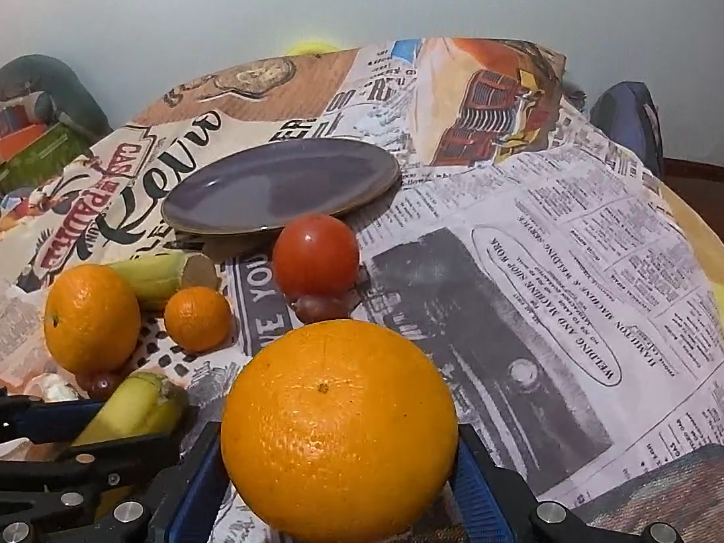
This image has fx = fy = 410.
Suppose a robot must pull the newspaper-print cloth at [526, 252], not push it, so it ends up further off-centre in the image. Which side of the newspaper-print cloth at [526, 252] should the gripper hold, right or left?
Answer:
right
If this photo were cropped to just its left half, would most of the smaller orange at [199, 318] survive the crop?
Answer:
yes
